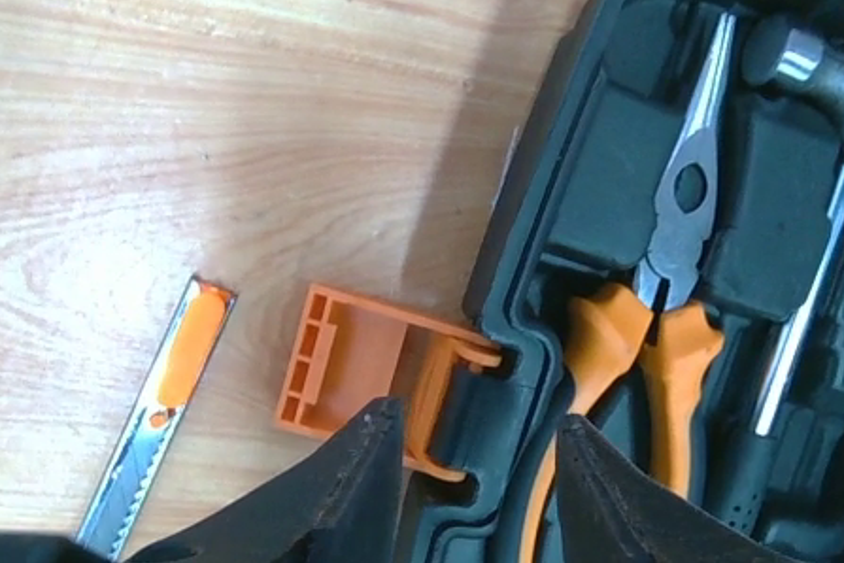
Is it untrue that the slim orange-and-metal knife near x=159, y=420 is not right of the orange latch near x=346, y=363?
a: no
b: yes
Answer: a
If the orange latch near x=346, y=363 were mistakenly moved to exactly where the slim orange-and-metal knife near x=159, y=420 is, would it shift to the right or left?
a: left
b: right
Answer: a
